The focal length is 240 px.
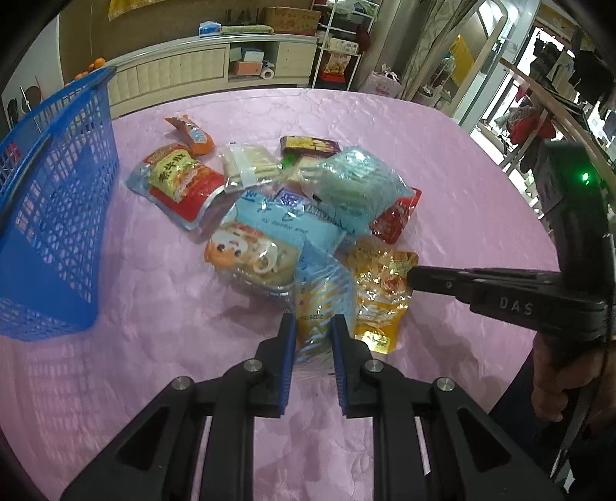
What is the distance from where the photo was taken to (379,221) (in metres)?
0.21

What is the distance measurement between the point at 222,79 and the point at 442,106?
8.756 feet

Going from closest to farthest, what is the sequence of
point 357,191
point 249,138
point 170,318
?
point 170,318, point 357,191, point 249,138

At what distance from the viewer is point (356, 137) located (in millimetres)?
309

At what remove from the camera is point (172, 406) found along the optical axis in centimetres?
5.1

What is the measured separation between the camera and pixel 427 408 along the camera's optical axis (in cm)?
5.9

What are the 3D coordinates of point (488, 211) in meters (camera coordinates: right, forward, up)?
(0.293, 0.305, 0.078)

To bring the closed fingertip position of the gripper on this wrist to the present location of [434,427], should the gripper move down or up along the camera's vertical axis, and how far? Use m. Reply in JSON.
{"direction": "down", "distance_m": 0.017}

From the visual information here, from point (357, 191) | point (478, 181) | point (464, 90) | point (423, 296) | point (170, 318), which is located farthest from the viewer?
point (464, 90)

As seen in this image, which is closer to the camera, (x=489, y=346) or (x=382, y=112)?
(x=489, y=346)

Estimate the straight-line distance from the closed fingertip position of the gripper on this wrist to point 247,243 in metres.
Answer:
0.06

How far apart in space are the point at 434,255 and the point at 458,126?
55.4 centimetres

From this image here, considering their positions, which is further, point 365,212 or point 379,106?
point 379,106

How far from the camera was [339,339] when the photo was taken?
95mm

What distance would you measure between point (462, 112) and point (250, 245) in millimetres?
2041

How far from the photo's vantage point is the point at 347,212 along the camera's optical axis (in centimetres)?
18.0

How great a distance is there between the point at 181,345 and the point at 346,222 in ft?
0.50

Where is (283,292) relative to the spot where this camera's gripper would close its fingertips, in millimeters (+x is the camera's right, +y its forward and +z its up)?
(-17, 13, 14)

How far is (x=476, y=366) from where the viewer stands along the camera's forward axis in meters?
0.17

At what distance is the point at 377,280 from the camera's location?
0.17 m

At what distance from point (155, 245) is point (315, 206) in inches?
5.53

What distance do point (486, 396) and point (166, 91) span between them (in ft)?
5.68

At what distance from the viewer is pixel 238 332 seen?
0.489 feet

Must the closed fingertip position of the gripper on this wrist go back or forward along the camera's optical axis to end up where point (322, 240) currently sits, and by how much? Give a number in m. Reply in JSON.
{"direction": "forward", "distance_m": 0.031}

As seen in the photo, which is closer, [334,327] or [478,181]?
[334,327]

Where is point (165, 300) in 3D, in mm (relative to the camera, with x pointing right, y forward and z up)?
(-107, 147, -31)

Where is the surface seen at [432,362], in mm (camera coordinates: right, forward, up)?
(99, 163, -85)
